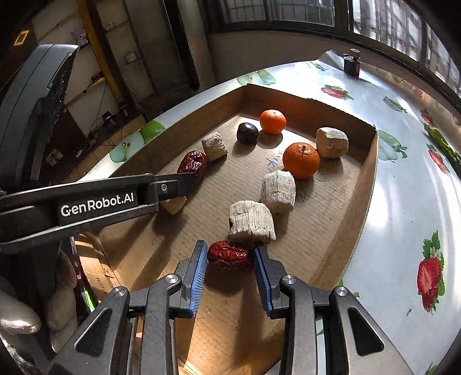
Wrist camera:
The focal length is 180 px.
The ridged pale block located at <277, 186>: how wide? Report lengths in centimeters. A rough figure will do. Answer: Close to 3 centimeters.
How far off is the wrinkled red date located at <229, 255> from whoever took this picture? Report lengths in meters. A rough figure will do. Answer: Around 0.11 meters.
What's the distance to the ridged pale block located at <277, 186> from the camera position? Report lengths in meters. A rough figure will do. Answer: About 0.13 meters from the camera.
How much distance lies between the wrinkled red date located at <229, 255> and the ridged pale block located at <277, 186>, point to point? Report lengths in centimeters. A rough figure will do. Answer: About 6 centimeters.
